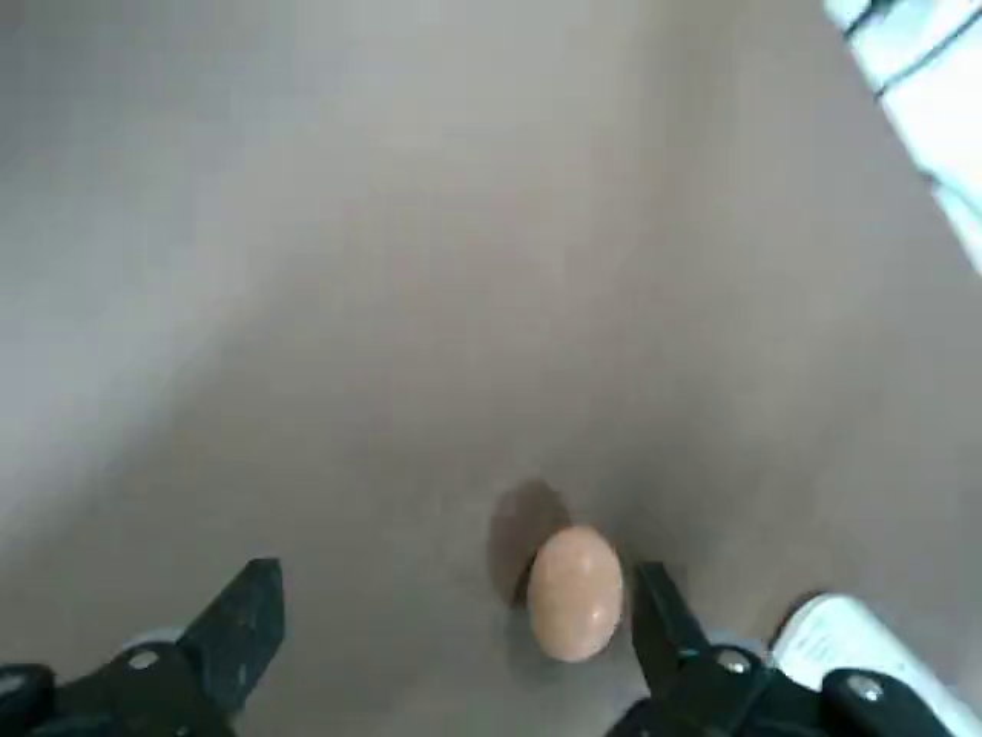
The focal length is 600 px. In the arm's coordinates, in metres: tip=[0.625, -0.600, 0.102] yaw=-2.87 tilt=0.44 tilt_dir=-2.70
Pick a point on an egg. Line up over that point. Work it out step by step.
Egg: at (577, 579)
Spot straight below the gripper: (377, 488)
Gap right in the picture ≈ 0.075 m
Gap up in the picture ≈ -0.039 m
Picture right, in the arm's axes = (cos(yaw), sin(yaw)) = (cos(-2.87), sin(-2.87)) = (-0.963, -0.268)
Picture up, in the arm's axes = (-sin(yaw), cos(yaw)) = (0.268, -0.963)
Move = gap right × picture right + gap up × picture up = 0.075 × (-0.963, -0.268) + (-0.039) × (0.268, -0.963) = (-0.083, 0.017) m
Target = tip + move = (0.625, -0.600) + (-0.083, 0.017) = (0.542, -0.583) m
Distance to move = √((-0.083)² + 0.017²) = 0.085 m
Lined up before moving (within 0.02 m)? 0.085 ≥ 0.02, so no
